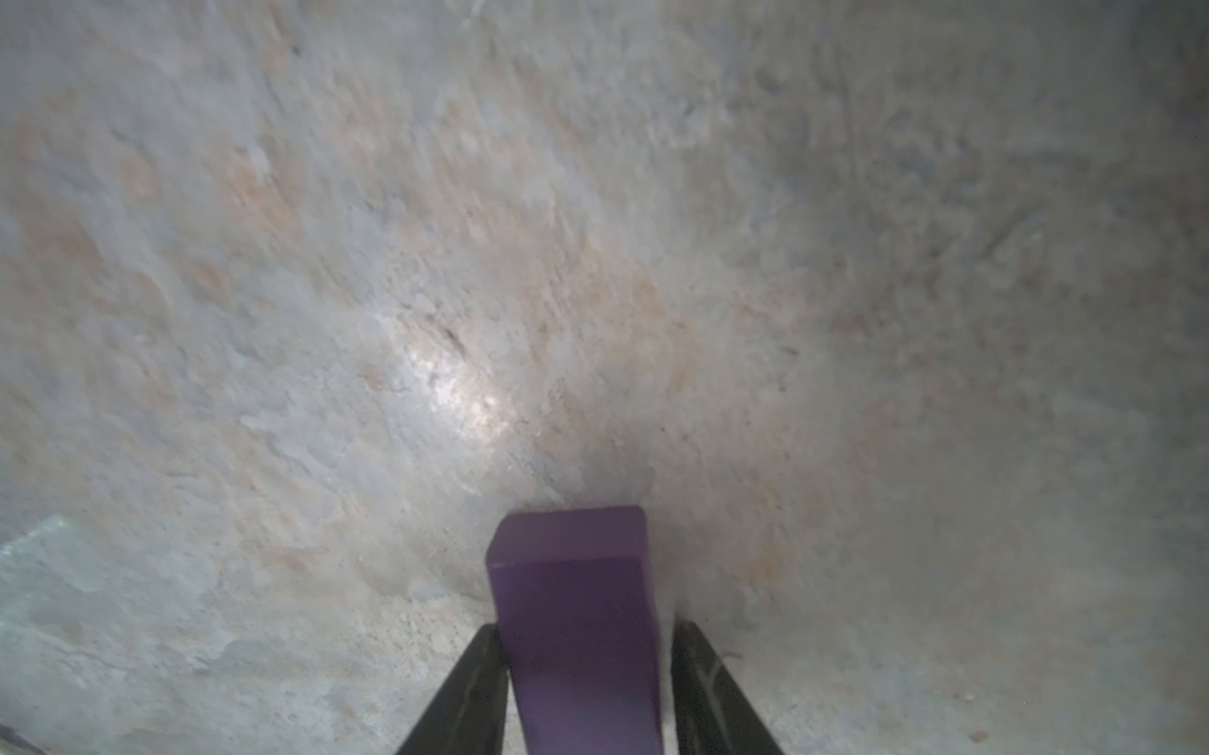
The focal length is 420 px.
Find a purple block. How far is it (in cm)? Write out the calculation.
Pixel: (568, 564)
Endpoints: (502, 643), (656, 627)
Size in pixels = √((656 − 502)² + (643 − 627)²) = 155 px
Physical size ≈ 2.9 cm
Depth = focal length × physical size / size in pixels = 420 × 2.9 / 155 = 7.9 cm
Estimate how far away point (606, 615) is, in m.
0.08
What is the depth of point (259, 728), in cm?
11.8
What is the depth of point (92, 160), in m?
0.08
